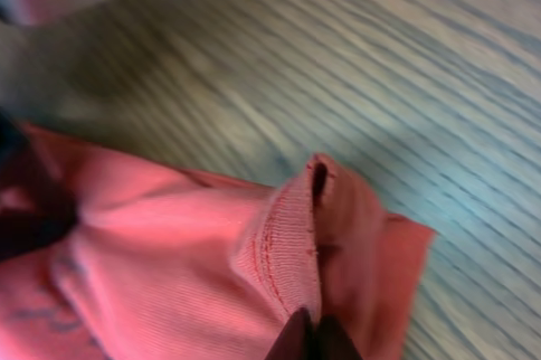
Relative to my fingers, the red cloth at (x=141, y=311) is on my left.
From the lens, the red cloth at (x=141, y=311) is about 13 centimeters away.
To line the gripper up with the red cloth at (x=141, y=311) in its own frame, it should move 6 centimeters left and 2 centimeters down.
